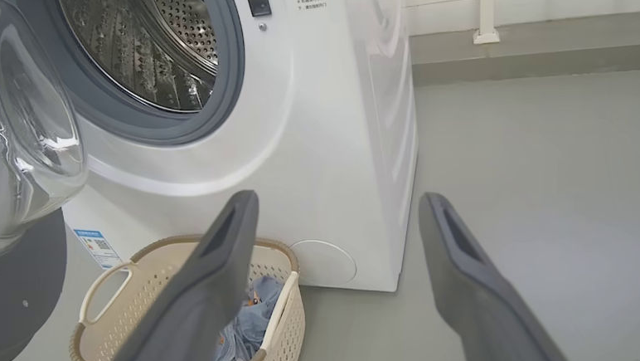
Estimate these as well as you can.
(1) Which one is closer up, the spot at pixel [422, 96] or the spot at pixel [312, 56]? Answer in JSON.
Solution: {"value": "spot at pixel [312, 56]"}
(2) Taking 100 cm as the threshold, is the spot at pixel [233, 119] beyond it from the camera? Answer in JSON.
Solution: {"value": false}
(3) What's the z-distance of the spot at pixel [580, 101] from the camera? Answer in cm. A rough figure will do. Answer in JSON.
Solution: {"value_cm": 98}
(4) What is the true 3D distance from the spot at pixel [282, 194] to the spot at pixel [580, 101]? Answer in cm. A rough figure will do. Answer in JSON.
Solution: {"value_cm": 84}
(5) What's the additional depth of the spot at pixel [472, 57] compared with the spot at pixel [282, 194]? Answer in cm. A rough figure will do. Answer in JSON.
Solution: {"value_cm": 58}
(6) Estimate the camera's range to the spot at pixel [157, 104]. Answer in cm. A rough figure will do. Answer in JSON.
Solution: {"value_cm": 65}
(7) Tell me how far it is between the spot at pixel [233, 119] and the spot at pixel [422, 96]. Answer in cm. A rough figure will do. Answer in JSON.
Solution: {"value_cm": 79}
